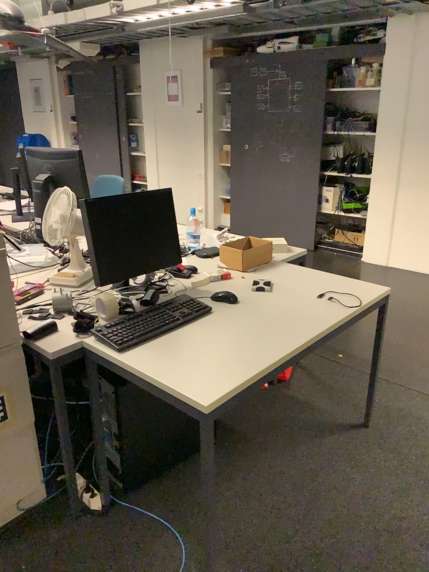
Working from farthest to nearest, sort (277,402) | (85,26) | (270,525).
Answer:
(85,26)
(277,402)
(270,525)

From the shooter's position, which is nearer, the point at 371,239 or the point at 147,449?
the point at 147,449

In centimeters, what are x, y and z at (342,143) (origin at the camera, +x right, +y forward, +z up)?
(131, 485, 140)

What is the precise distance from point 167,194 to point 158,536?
140 cm

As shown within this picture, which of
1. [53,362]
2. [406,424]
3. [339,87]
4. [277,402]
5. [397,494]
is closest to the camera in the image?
[53,362]

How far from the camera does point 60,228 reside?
219 centimetres

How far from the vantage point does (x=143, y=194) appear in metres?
2.00

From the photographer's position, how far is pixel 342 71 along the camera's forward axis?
14.8 ft

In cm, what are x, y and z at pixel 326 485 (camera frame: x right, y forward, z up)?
(47, 198, -85)

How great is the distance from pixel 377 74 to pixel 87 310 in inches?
146

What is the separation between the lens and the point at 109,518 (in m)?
1.83

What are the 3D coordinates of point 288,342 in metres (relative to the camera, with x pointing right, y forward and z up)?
(0.26, 1.64, -0.22)

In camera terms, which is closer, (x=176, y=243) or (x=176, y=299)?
(x=176, y=299)

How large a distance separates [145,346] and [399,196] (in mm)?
3519

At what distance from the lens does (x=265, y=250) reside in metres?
2.44

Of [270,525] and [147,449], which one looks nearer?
[270,525]

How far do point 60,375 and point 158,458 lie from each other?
0.66 meters

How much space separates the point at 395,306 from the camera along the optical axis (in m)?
3.46

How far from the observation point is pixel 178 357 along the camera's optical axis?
1538 mm

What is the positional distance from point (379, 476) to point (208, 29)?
3.69 m

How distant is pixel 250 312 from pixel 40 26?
3407 millimetres

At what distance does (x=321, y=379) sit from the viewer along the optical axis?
2.74 meters

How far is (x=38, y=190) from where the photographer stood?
11.3ft
